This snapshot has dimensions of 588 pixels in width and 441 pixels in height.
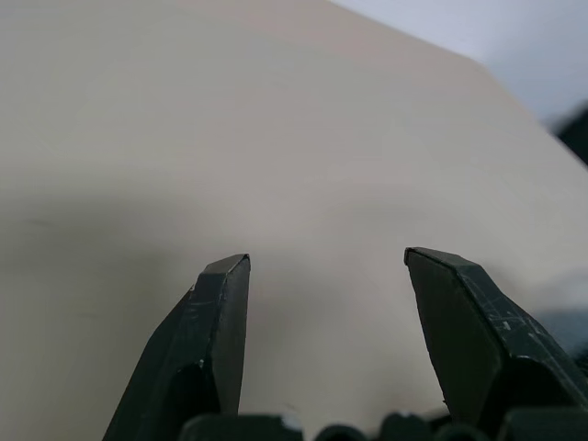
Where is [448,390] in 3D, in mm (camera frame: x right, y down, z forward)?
(33, 36, 76)

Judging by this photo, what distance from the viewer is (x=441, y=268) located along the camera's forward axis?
0.082 m

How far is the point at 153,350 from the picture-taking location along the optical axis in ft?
0.205

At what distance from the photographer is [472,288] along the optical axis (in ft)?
0.235

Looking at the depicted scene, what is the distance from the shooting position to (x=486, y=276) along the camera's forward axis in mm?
76

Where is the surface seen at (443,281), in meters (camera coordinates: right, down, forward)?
(0.033, 0.013, 0.081)

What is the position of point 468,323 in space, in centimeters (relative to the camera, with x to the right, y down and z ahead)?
(3.4, 2.0, 6.9)

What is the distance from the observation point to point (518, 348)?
60mm

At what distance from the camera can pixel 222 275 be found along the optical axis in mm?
78

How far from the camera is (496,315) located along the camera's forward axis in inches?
2.58

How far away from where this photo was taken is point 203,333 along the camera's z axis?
0.064m

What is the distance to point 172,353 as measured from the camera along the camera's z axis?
0.062m
